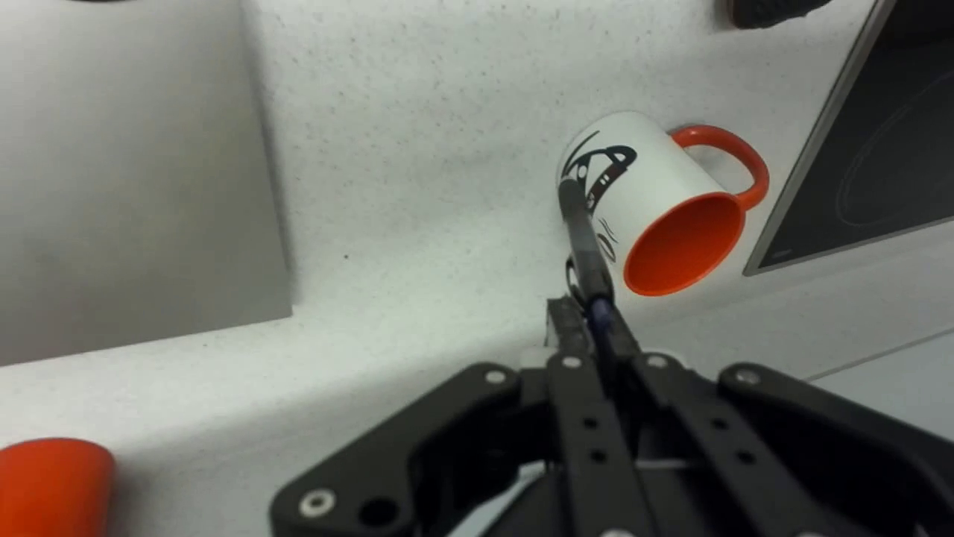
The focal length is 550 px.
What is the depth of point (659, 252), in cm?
37.7
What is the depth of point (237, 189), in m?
0.302
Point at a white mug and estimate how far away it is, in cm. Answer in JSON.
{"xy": [654, 203], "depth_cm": 31.3}
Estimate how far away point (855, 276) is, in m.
0.645
